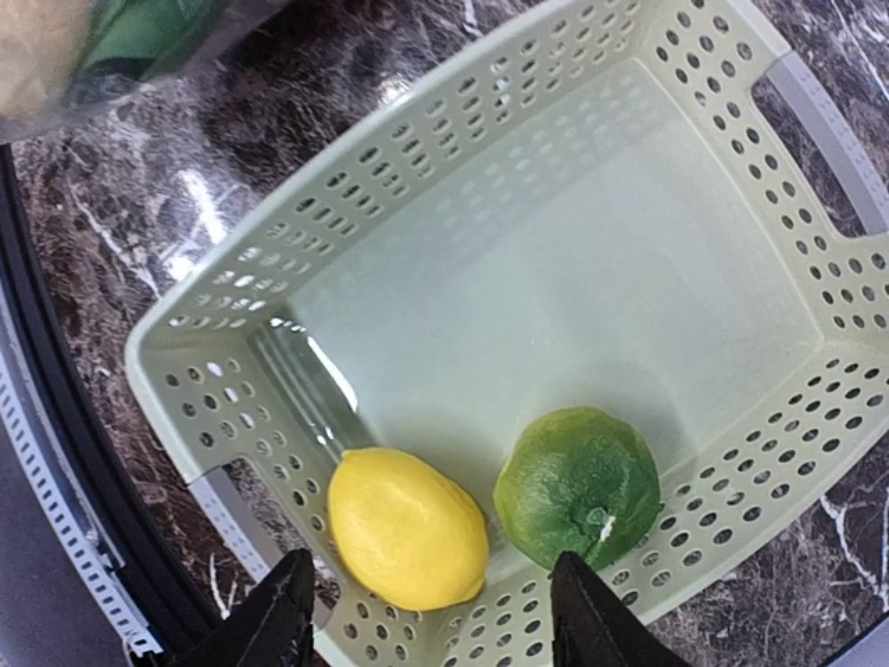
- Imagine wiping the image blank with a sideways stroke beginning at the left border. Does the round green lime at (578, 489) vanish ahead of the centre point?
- No.
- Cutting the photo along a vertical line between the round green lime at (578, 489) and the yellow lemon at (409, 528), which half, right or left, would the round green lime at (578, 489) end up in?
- Right.
